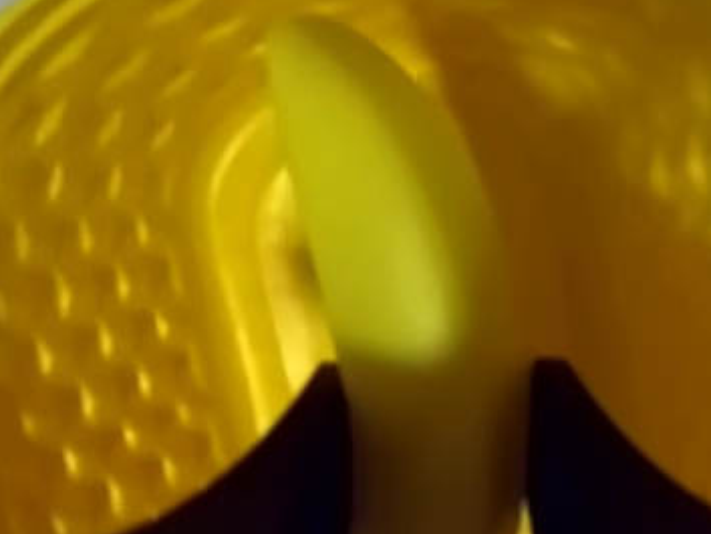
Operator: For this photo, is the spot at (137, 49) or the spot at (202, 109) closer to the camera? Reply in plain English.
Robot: Weighing the spot at (137, 49) against the spot at (202, 109) for camera distance, the nearer is the spot at (137, 49).
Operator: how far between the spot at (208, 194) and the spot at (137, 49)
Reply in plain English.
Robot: The segment joining the spot at (208, 194) and the spot at (137, 49) has a length of 6.2 centimetres.
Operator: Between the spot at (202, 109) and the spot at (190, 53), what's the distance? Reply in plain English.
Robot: The distance of the spot at (202, 109) from the spot at (190, 53) is about 2.4 centimetres.
